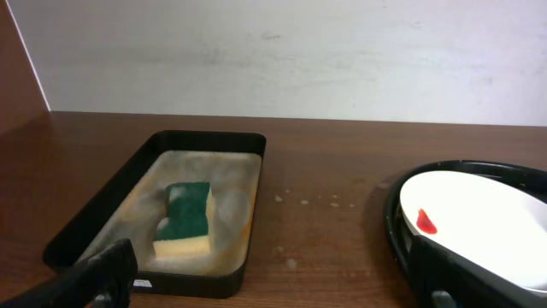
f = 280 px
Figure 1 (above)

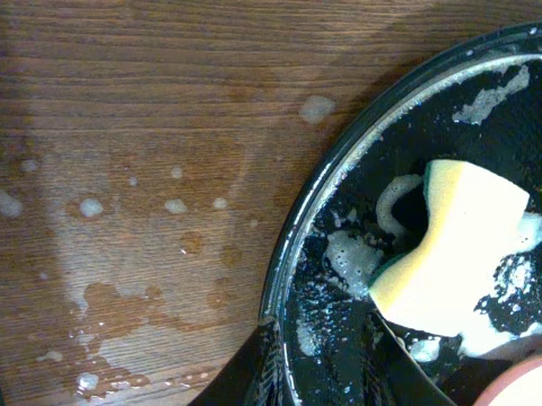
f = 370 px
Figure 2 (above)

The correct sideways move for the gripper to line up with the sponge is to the right.
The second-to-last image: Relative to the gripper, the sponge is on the left.
